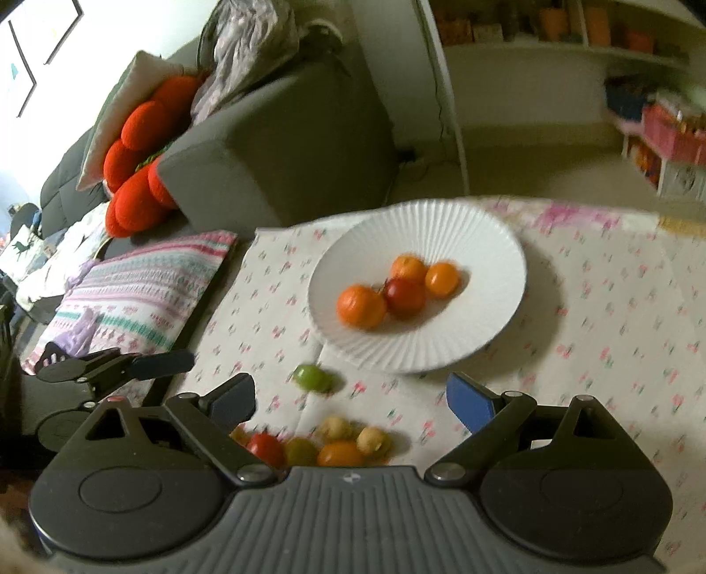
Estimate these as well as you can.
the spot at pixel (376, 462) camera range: 9.5 inches
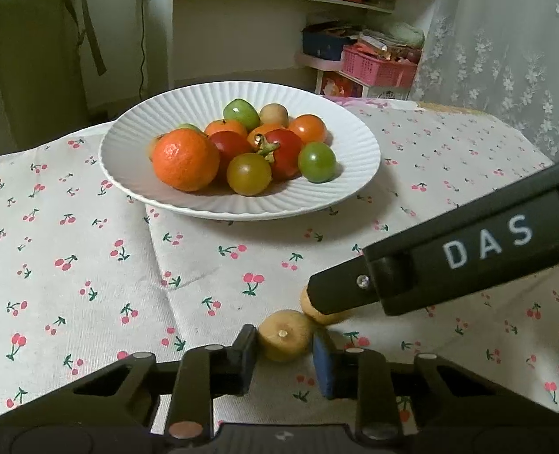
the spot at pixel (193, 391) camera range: 2.9 inches
